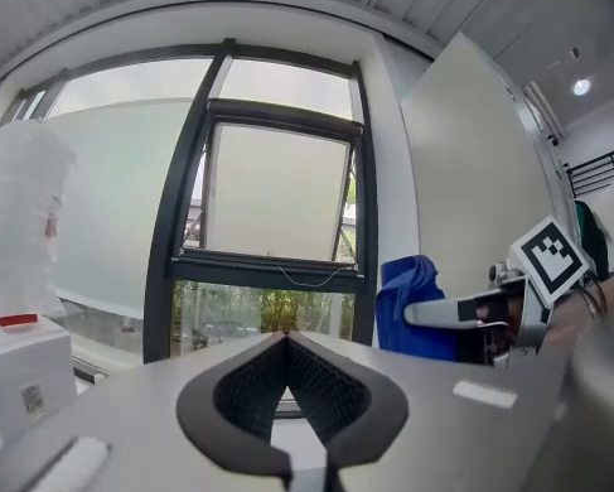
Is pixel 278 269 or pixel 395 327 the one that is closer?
pixel 395 327

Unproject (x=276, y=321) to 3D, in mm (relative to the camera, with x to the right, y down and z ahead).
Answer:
(-148, 381, 919)

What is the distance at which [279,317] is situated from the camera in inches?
36.31

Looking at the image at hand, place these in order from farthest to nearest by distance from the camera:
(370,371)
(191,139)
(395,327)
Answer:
(191,139) > (395,327) > (370,371)

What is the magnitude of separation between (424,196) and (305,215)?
0.54m

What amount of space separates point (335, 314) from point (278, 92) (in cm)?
132.4

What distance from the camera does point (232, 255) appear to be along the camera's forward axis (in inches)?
29.18

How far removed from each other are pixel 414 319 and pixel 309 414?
0.15 metres

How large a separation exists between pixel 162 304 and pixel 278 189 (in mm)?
744

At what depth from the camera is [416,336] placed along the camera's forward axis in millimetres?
180

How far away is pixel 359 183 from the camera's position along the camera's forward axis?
941mm

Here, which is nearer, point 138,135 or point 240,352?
point 240,352

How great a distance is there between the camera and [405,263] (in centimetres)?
21.5

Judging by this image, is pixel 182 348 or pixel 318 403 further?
pixel 182 348

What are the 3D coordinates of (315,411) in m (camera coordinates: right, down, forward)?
(0.006, 0.083, 0.079)

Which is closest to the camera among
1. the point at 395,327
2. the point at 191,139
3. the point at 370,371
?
the point at 370,371

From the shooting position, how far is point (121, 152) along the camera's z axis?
69.5 centimetres

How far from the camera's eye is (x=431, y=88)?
518mm

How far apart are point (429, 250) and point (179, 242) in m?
0.94

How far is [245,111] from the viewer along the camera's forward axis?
826 millimetres

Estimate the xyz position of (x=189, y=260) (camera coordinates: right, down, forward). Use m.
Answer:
(-0.471, 0.061, 0.685)

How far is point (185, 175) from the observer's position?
0.72 m

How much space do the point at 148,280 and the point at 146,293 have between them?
0.171ft
